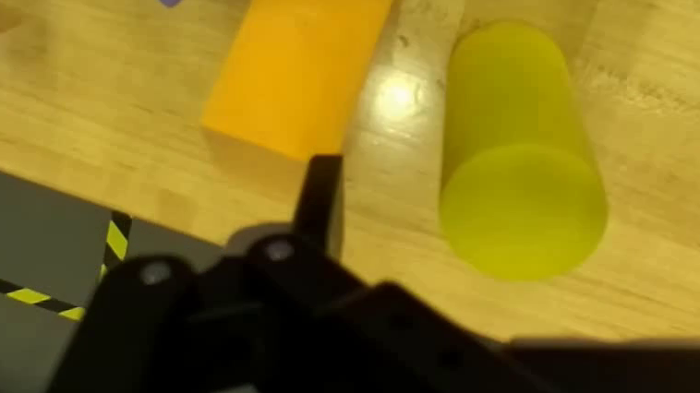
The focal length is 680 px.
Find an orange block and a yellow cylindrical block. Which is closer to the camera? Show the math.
Orange block: at (283, 96), depth: about 17.3 cm
Yellow cylindrical block: at (522, 204), depth: about 14.1 cm
Comparison: 14.1 < 17.3
Closer to the camera: yellow cylindrical block
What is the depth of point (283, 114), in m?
0.171
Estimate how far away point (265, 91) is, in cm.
17.4
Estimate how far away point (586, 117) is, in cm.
22.1
